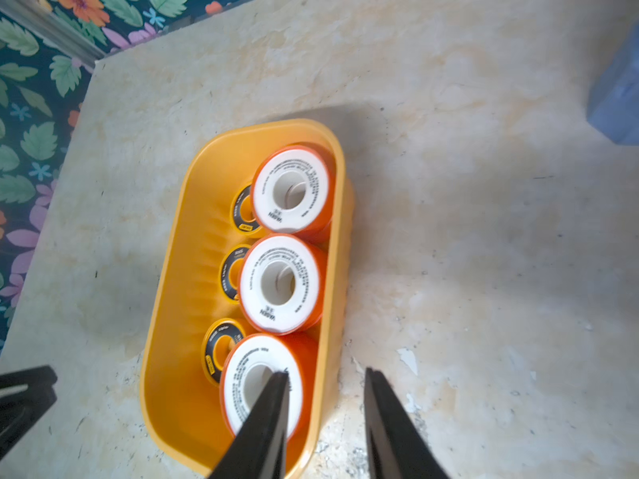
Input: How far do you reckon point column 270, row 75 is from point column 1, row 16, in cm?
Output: 55.4 centimeters.
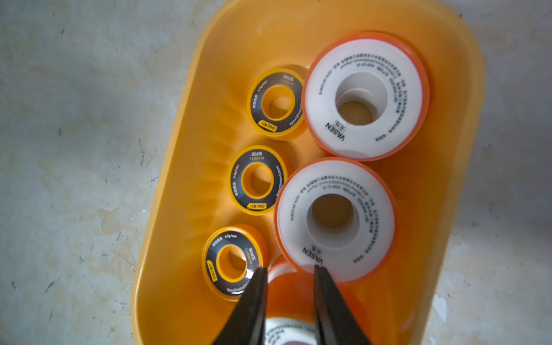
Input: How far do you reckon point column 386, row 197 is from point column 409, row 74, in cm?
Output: 6.7 centimeters.
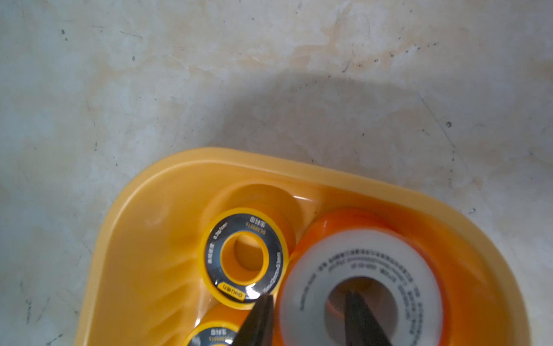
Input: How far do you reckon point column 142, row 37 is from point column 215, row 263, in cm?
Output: 15.6 centimeters.
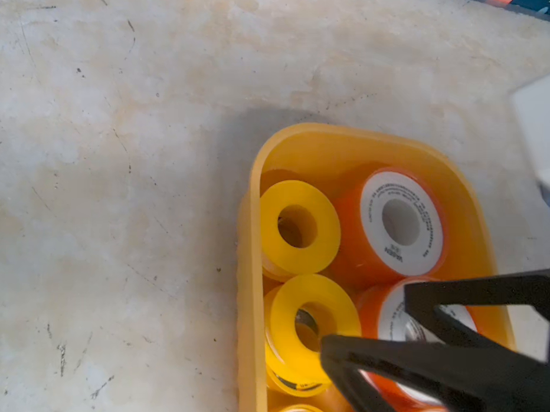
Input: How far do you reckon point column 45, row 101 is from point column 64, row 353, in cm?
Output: 16.8 centimeters.
